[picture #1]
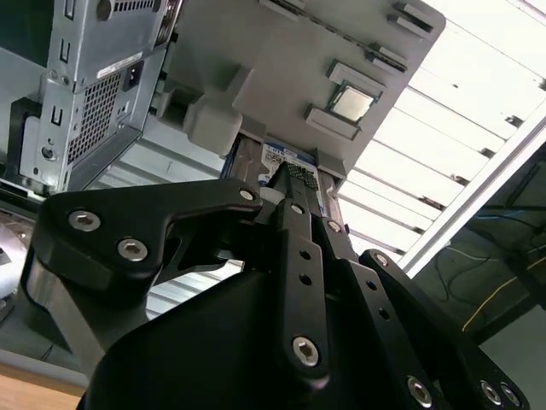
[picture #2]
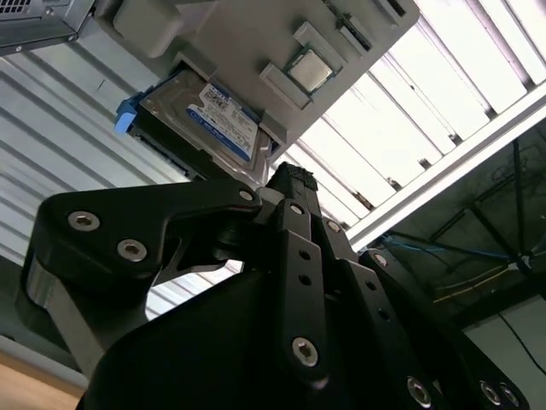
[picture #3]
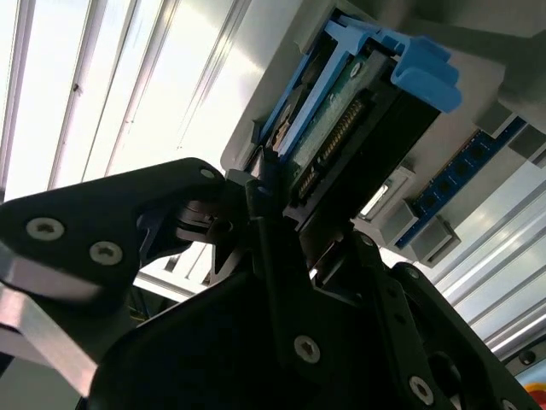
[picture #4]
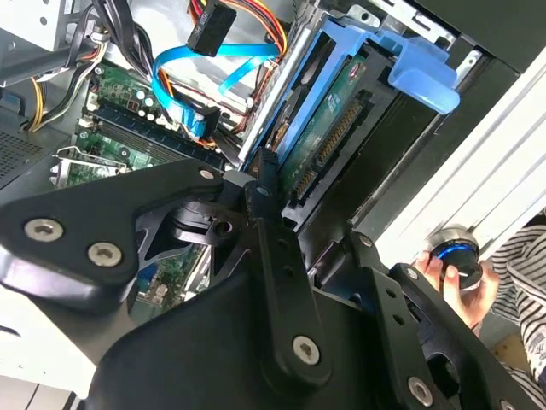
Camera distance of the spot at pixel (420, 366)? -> In this image, the depth of the spot at pixel (420, 366) is roughly 7.3cm.
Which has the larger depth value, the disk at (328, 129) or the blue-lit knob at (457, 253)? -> Of the two, the disk at (328, 129) and the blue-lit knob at (457, 253), the farther is the blue-lit knob.
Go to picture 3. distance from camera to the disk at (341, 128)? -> The distance from the camera to the disk at (341, 128) comes out to 10.8cm.
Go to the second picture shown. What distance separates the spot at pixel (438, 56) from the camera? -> The depth of the spot at pixel (438, 56) is 32.2cm.
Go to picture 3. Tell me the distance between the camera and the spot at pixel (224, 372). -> Along the camera's viewing axis, the spot at pixel (224, 372) is 6.2cm out.
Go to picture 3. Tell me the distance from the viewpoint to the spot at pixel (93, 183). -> The depth of the spot at pixel (93, 183) is 8.2cm.
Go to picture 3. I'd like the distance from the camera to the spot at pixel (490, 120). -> From where the picture was taken, the spot at pixel (490, 120) is about 23.4cm away.
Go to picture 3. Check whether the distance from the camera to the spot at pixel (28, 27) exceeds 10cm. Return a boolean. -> True
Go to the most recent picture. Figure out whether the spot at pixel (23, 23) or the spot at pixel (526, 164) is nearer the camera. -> Of the spot at pixel (526, 164) and the spot at pixel (23, 23), the camera is closer to the spot at pixel (23, 23).
